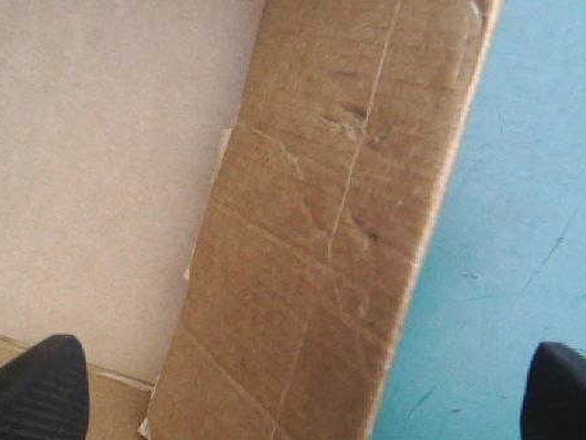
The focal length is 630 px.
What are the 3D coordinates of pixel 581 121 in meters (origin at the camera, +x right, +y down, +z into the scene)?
(0.115, -0.039, 0.252)

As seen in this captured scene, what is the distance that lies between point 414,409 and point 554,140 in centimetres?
12.4

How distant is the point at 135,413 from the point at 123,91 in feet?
0.424

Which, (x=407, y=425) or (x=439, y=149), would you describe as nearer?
(x=439, y=149)

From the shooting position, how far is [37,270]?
270mm

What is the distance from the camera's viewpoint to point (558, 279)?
25.7 centimetres

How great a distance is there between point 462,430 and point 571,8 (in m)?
0.176

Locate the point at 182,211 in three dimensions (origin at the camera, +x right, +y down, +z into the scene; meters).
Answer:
(-0.046, -0.004, 0.264)

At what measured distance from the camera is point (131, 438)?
23.3cm

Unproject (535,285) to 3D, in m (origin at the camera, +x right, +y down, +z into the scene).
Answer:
(0.098, 0.027, 0.257)

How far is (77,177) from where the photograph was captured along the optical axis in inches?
10.48

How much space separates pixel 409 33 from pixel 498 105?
0.356ft

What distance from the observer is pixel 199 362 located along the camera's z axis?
0.217m

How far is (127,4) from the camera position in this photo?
0.850 ft

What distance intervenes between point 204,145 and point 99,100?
4.7 centimetres

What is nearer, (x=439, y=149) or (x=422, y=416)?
(x=439, y=149)

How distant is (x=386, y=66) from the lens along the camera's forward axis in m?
0.165

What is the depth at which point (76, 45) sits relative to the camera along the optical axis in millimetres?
262

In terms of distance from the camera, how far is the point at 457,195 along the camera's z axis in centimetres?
25.8

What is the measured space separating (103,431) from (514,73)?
0.208 metres
